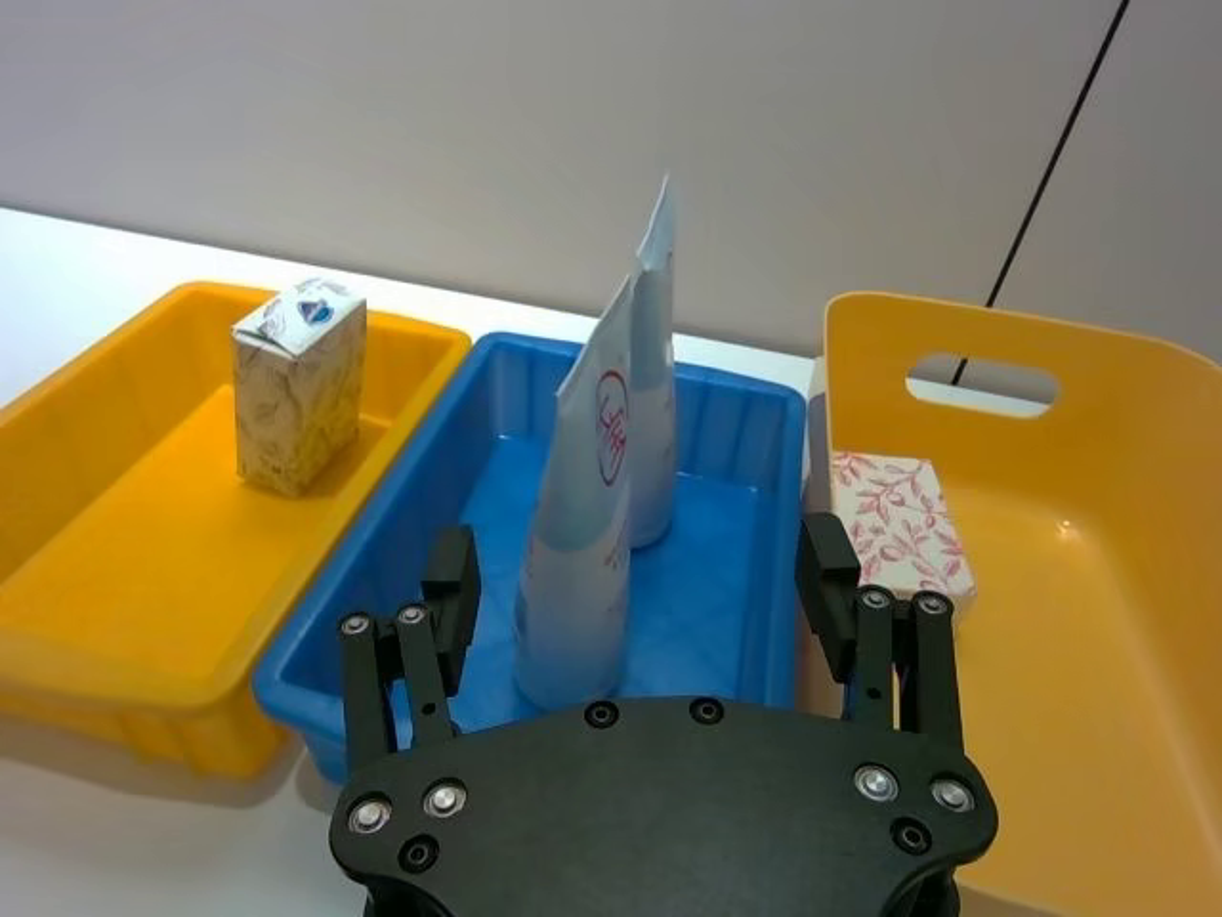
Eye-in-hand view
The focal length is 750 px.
* **the beige carton range from camera (mm):** 342
* **direct distance the beige carton at (296, 383)–the white box at (898, 526) (mm):** 301
* **the beige carton measured length (mm):** 109
